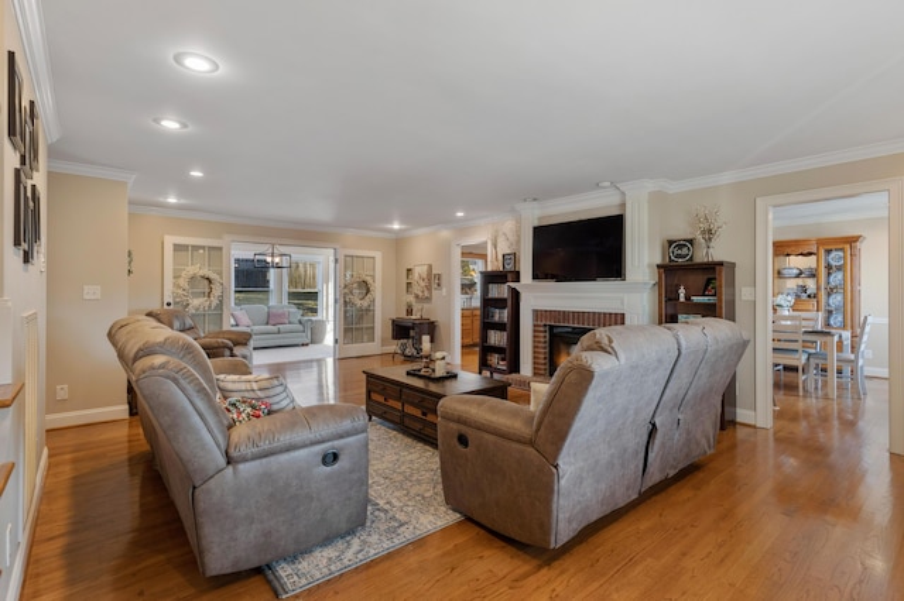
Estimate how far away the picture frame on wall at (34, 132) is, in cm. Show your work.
Edge pixels: (34, 100), (33, 174)
True size ≈ 40.2 cm
Size in the image = sqrt((34 - 33)^2 + (174 - 100)^2) = 74 px
Focal length ≈ 460 px
Depth = focal length * true size / size in the image = 460 * 40.2 / 74 = 249.9 cm
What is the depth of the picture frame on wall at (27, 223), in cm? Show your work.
Edge pixels: (27, 183), (28, 264)
True size ≈ 37.7 cm
Size in the image = sqrt((28 - 27)^2 + (264 - 183)^2) = 81 px
Depth = focal length * true size / size in the image = 460 * 37.7 / 81 = 214.1 cm
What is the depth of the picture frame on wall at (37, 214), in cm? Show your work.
Edge pixels: (35, 185), (36, 243)
True size ≈ 31.7 cm
Size in the image = sqrt((36 - 35)^2 + (243 - 185)^2) = 58 px
Depth = focal length * true size / size in the image = 460 * 31.7 / 58 = 251.4 cm
